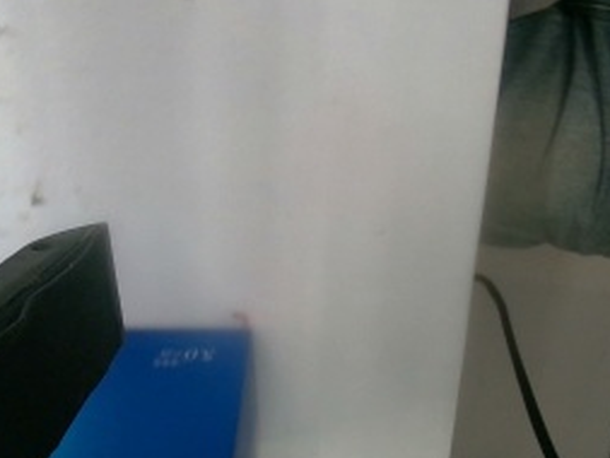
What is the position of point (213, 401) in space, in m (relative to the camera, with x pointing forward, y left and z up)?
(0.267, 0.046, -0.087)

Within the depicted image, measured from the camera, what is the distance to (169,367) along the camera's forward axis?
0.293 metres

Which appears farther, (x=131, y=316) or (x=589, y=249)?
(x=589, y=249)

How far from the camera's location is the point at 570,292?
3.855ft

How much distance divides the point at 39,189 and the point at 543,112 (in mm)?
364

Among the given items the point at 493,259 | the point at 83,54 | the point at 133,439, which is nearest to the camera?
the point at 133,439

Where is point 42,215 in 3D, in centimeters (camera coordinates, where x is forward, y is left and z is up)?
(30.4, 15.0, 0.8)

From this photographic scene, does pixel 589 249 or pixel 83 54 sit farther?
pixel 589 249

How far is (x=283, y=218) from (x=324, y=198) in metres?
0.027

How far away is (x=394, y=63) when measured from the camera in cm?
27.7

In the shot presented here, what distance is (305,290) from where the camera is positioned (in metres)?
0.326

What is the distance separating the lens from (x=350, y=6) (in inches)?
10.47

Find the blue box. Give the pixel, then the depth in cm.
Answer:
[155, 418], 25.6 cm

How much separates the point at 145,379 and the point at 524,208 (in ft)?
1.057

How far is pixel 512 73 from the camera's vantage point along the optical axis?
42.5 centimetres

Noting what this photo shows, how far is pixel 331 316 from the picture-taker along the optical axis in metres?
0.334

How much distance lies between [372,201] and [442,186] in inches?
1.64

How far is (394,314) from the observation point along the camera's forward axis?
33.4 centimetres
